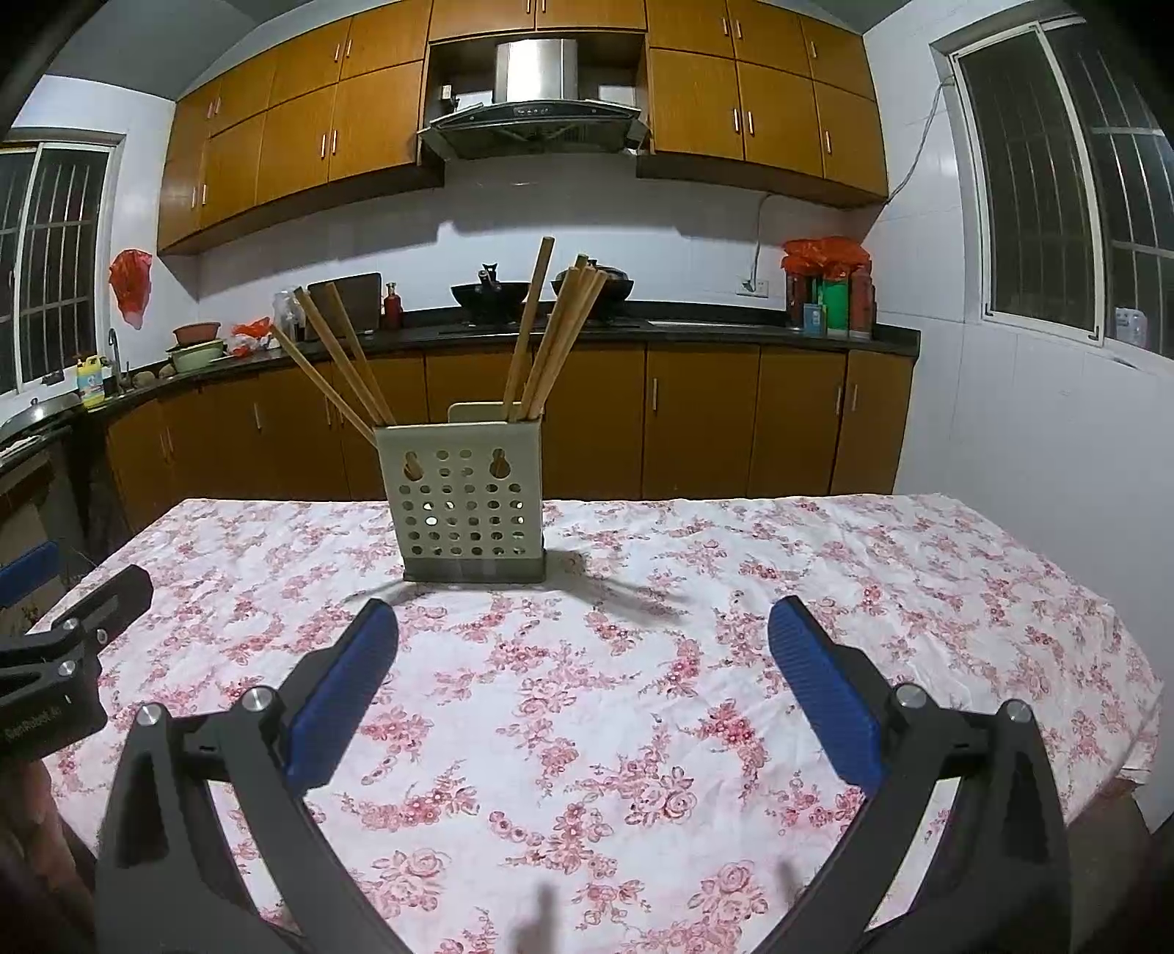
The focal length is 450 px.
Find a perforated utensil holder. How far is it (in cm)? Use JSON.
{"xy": [462, 481], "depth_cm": 34.4}
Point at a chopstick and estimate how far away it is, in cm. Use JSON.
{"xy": [527, 323], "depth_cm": 28.3}
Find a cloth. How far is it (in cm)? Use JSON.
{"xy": [588, 759], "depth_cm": 21.6}
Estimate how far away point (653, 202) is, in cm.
176.5
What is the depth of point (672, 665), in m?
0.284
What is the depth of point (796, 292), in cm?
179.2
